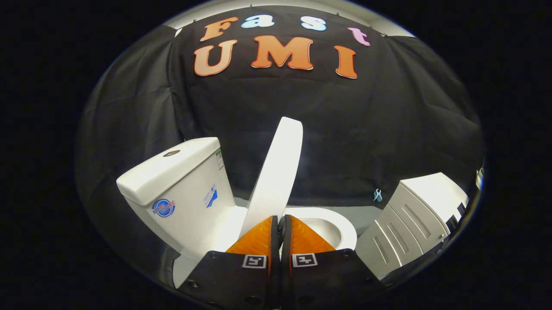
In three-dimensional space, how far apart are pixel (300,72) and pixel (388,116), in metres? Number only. 0.84
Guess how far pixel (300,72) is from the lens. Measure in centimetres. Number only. 78
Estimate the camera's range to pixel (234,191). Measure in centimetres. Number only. 133
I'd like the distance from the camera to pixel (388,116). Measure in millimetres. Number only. 860
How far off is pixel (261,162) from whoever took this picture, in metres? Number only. 1.14
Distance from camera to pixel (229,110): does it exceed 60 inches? No
